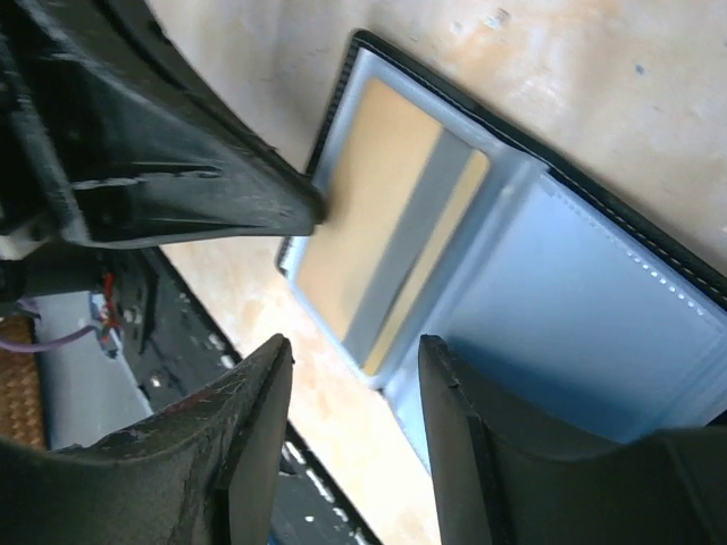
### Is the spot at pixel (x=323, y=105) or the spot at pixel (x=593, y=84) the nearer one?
spot at pixel (x=593, y=84)

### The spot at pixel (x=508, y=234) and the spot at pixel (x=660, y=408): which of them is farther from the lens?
spot at pixel (x=508, y=234)

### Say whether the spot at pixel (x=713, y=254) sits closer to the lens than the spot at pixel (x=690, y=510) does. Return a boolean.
False

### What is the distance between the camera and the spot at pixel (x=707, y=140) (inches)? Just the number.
3.9

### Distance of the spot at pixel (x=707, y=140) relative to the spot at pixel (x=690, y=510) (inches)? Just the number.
3.7

